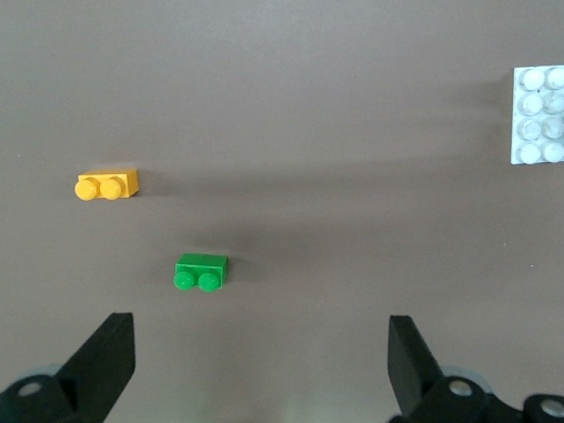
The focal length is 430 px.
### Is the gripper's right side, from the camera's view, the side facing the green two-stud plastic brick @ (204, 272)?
no

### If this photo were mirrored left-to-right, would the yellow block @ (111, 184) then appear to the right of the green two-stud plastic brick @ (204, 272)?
yes

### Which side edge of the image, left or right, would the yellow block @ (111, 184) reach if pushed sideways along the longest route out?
right

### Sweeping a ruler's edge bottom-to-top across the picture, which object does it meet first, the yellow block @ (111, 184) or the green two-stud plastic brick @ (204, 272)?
the green two-stud plastic brick

